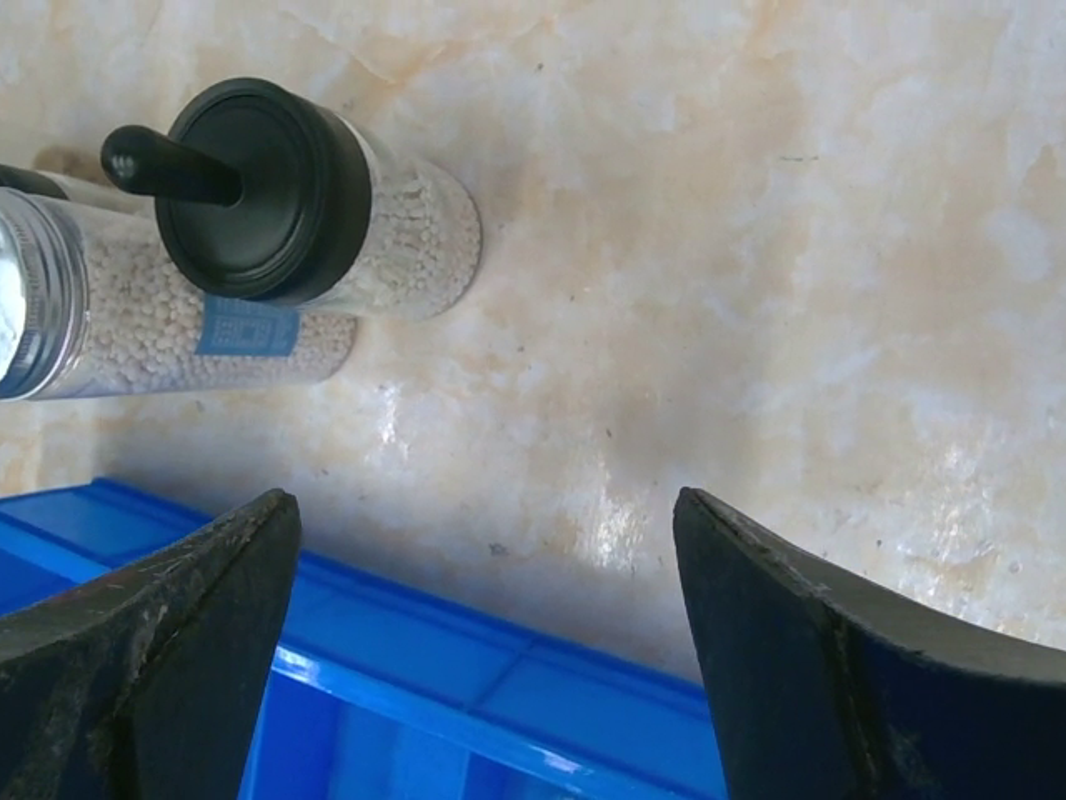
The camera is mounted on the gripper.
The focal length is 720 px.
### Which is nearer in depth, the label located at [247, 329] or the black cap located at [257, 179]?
black cap

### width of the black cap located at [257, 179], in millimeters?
63

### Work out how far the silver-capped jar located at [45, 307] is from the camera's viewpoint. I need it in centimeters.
18.4

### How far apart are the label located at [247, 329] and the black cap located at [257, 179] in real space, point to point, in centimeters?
6.8

